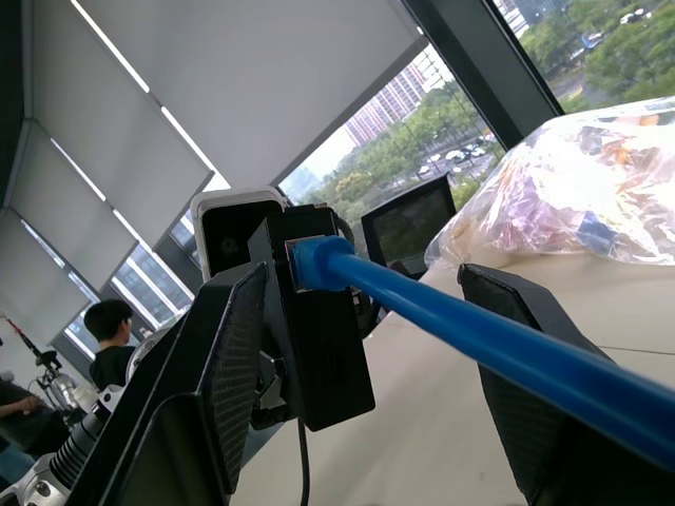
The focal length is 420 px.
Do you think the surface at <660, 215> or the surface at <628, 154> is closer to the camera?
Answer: surface at <660, 215>
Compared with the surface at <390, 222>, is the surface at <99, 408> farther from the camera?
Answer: Nope
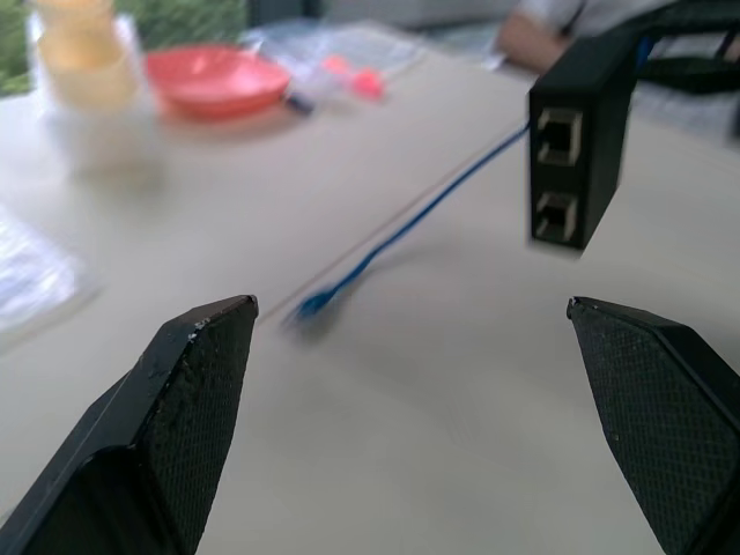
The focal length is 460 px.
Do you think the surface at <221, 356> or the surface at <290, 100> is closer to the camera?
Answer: surface at <221, 356>
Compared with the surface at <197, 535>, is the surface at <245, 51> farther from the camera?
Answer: Yep
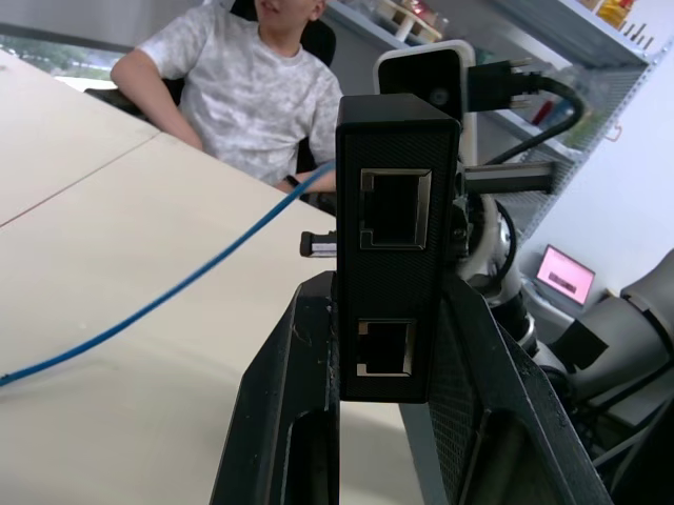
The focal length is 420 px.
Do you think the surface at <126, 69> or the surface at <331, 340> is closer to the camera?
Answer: surface at <331, 340>
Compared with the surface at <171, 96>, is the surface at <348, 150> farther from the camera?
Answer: Nope
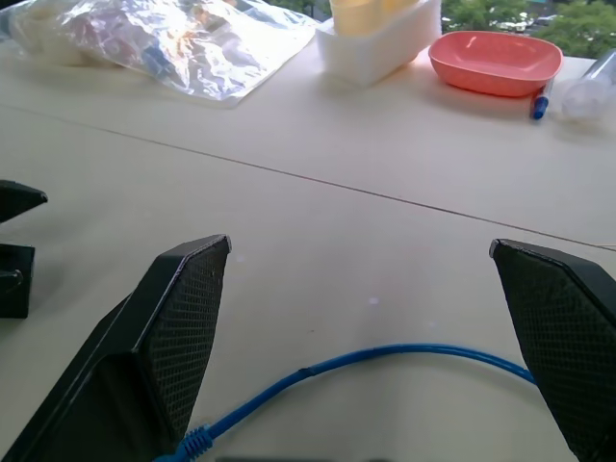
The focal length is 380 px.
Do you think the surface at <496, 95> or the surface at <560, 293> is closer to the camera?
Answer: surface at <560, 293>
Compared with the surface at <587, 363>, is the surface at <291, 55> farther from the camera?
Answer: Yep
